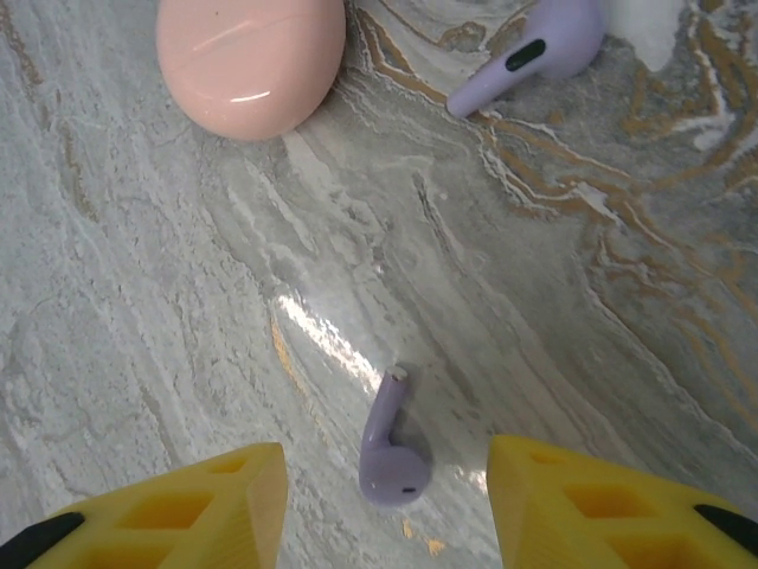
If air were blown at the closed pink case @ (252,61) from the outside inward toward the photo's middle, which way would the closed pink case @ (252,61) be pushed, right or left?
right
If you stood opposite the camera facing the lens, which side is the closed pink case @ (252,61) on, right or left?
right
